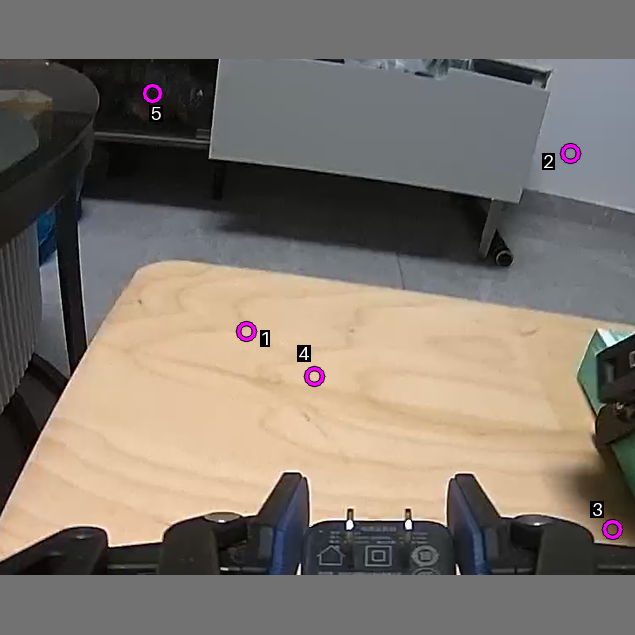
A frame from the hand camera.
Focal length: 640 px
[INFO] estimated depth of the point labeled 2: 163.9 centimeters
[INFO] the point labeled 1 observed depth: 34.5 centimeters
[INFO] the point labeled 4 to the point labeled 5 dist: 113.7 centimeters
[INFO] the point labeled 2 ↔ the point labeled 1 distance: 155.7 centimeters
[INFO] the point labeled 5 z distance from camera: 127.6 centimeters
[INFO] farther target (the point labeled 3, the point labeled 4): The point labeled 4
